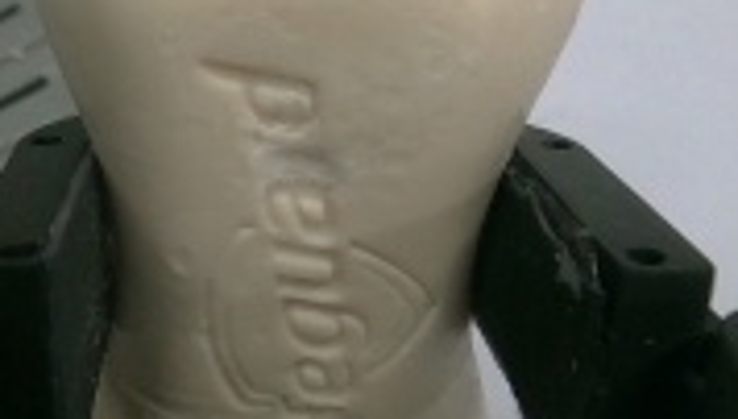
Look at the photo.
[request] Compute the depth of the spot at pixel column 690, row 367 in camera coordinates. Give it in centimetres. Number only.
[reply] 8
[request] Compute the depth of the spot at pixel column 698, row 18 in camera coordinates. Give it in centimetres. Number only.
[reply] 22
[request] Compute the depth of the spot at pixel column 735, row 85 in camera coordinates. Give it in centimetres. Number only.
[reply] 22
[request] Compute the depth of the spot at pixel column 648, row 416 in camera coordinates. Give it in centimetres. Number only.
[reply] 8
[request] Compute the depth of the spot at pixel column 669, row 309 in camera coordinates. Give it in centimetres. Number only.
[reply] 8
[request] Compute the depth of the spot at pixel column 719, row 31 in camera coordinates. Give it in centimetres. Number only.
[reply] 22
